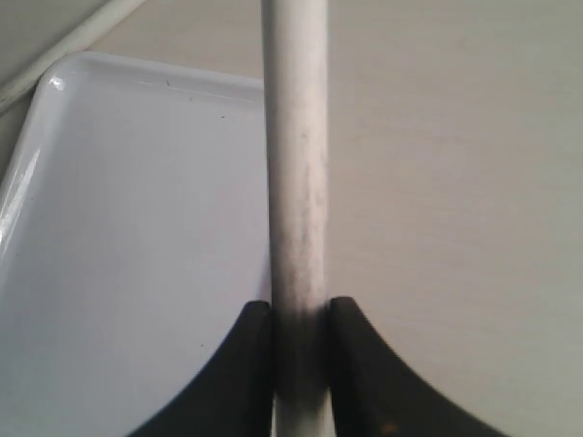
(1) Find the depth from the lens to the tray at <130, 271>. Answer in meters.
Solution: approx. 0.296 m
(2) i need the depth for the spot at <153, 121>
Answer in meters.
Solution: approx. 0.320 m
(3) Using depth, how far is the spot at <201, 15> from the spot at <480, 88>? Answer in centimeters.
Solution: approx. 19.8 cm
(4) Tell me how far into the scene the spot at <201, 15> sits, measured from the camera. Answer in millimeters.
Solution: approx. 339 mm
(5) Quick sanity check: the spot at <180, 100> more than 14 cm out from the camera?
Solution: yes
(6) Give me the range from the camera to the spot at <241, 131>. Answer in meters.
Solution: approx. 0.312 m
